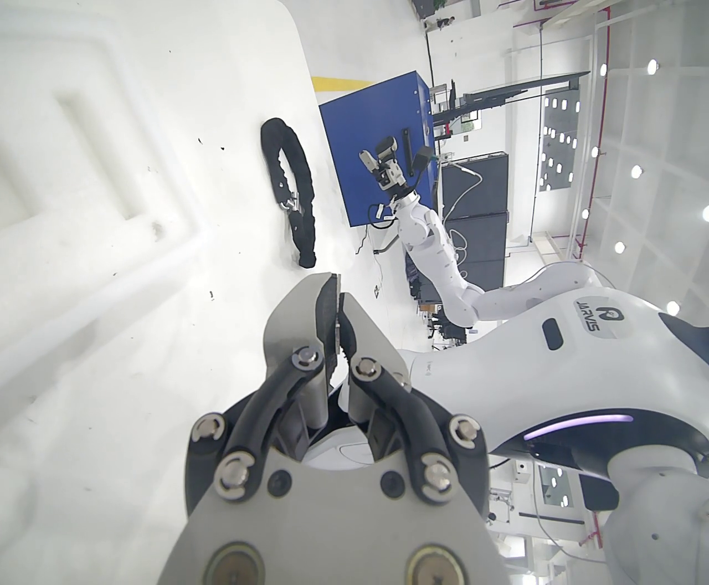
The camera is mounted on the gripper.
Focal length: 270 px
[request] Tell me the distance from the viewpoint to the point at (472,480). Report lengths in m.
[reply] 0.06 m
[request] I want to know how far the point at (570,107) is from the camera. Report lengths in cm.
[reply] 474 cm
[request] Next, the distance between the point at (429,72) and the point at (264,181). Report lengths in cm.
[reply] 715 cm
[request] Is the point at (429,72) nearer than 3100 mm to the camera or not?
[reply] no
